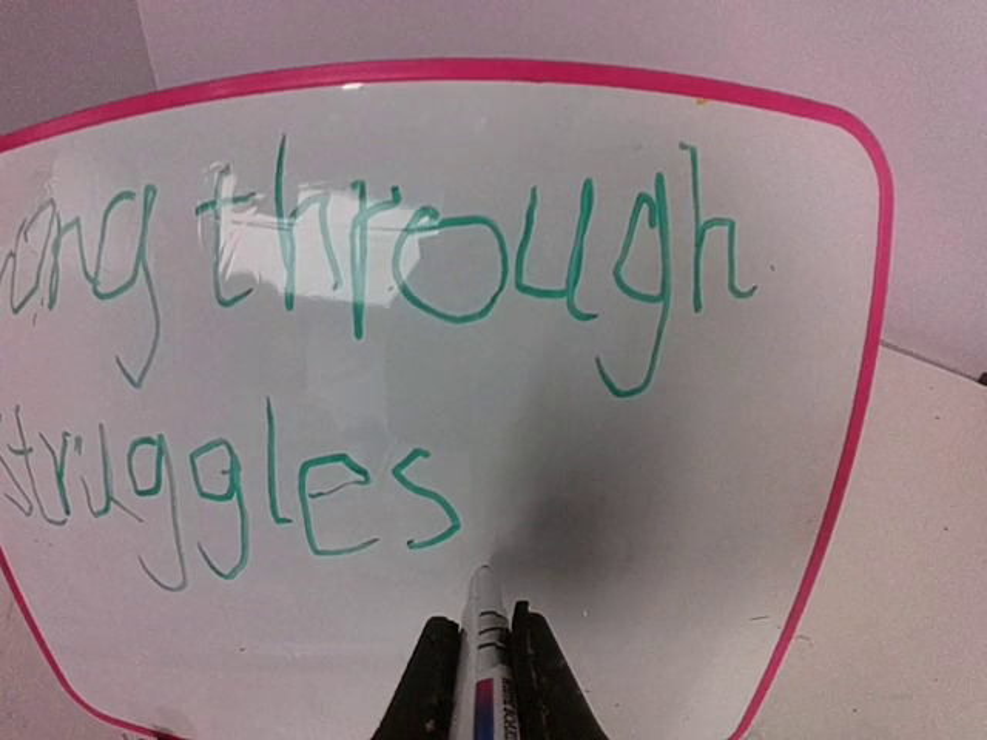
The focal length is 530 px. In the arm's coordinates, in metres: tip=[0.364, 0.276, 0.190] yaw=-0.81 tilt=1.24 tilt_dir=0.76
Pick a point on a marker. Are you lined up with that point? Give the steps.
Marker: at (485, 716)
Where the gripper would land if lowered straight down: (494, 636)
Error right in the picture ≈ -0.002 m
Error up in the picture ≈ -0.020 m
Picture right, in the arm's axes = (cos(yaw), sin(yaw)) = (cos(-0.81), sin(-0.81)) = (0.689, -0.724)
Picture up, in the arm's axes = (-sin(yaw), cos(yaw)) = (0.724, 0.689)
Move = error right * picture right + error up * picture up = -0.002 * (0.689, -0.724) + (-0.020) * (0.724, 0.689) = (-0.016, -0.012) m
Target = tip + move = (0.364, 0.276) + (-0.016, -0.012) = (0.348, 0.264) m
Length of the move = sqrt((-0.016)^2 + (-0.012)^2) = 0.02000 m
Lined up (within 0.02 m)? 0.02000 >= 0.02, so no
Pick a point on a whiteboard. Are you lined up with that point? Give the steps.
Whiteboard: at (361, 332)
Where the gripper would land if lowered straight down: (494, 636)
Error right in the picture ≈ -0.035 m
Error up in the picture ≈ 0.076 m
Picture right, in the arm's axes = (cos(yaw), sin(yaw)) = (cos(-0.81), sin(-0.81)) = (0.689, -0.724)
Picture up, in the arm's axes = (-sin(yaw), cos(yaw)) = (0.724, 0.689)
Move = error right * picture right + error up * picture up = -0.035 * (0.689, -0.724) + 0.076 * (0.724, 0.689) = (0.031, 0.078) m
Target = tip + move = (0.364, 0.276) + (0.031, 0.078) = (0.395, 0.354) m
Length of the move = sqrt(0.031^2 + 0.078^2) = 0.084 m
Lined up (within 0.02 m)? 0.084 >= 0.02, so no
